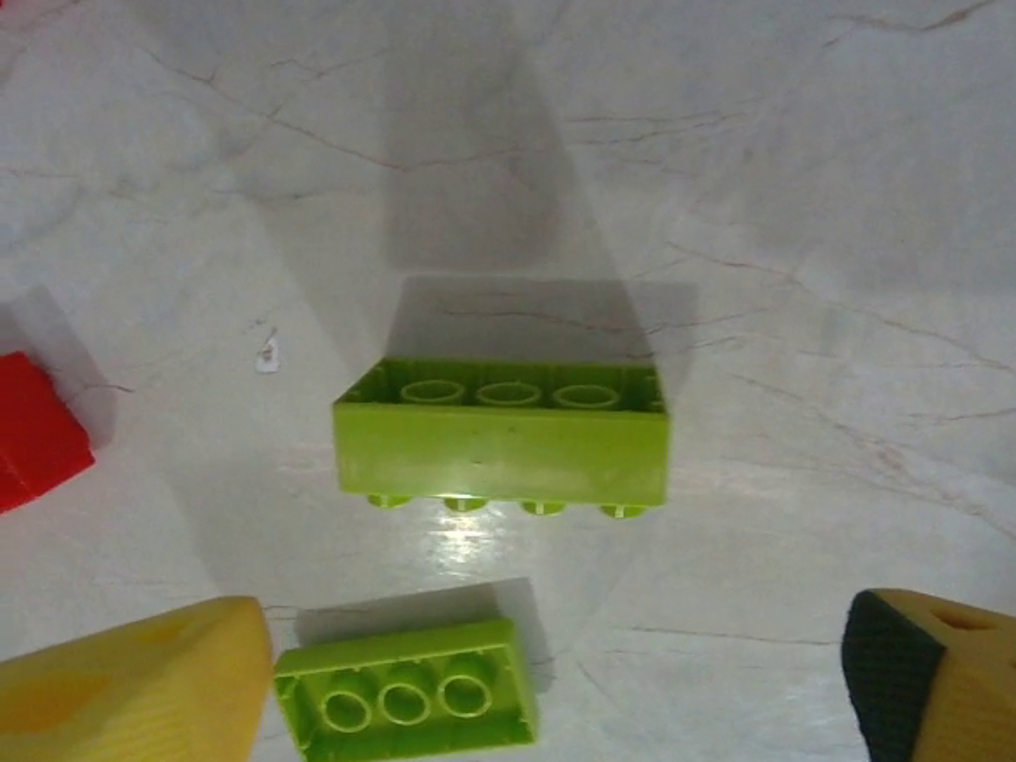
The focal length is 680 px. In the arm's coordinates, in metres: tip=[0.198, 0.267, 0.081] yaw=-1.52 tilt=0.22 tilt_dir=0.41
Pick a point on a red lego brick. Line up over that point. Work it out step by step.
Red lego brick: at (44, 441)
Spot straight below the gripper: (572, 507)
Gap right in the picture ≈ -0.123 m
Gap up in the picture ≈ 0.004 m
Picture right, in the arm's axes = (cos(yaw), sin(yaw)) = (cos(-1.52), sin(-1.52)) = (0.051, -0.999)
Picture up, in the arm's axes = (-sin(yaw), cos(yaw)) = (0.999, 0.051)
Move = gap right × picture right + gap up × picture up = -0.123 × (0.051, -0.999) + 0.004 × (0.999, 0.051) = (-0.002, 0.123) m
Goal = tip + move = (0.198, 0.267) + (-0.002, 0.123) = (0.196, 0.390) m
Distance to move = √((-0.002)² + 0.123²) = 0.123 m
Lined up before moving (within 0.02 m)? 0.123 ≥ 0.02, so no
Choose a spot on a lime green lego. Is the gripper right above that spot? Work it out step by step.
Lime green lego: at (435, 691)
Spot straight below the gripper: (572, 507)
Gap right in the picture ≈ -0.036 m
Gap up in the picture ≈ -0.064 m
Picture right, in the arm's axes = (cos(yaw), sin(yaw)) = (cos(-1.52), sin(-1.52)) = (0.051, -0.999)
Picture up, in the arm's axes = (-sin(yaw), cos(yaw)) = (0.999, 0.051)
Move = gap right × picture right + gap up × picture up = -0.036 × (0.051, -0.999) + (-0.064) × (0.999, 0.051) = (-0.066, 0.033) m
Goal = tip + move = (0.198, 0.267) + (-0.066, 0.033) = (0.132, 0.300) m
Distance to move = √((-0.066)² + 0.033²) = 0.074 m
Lined up (within 0.02 m)? 0.074 ≥ 0.02, so no
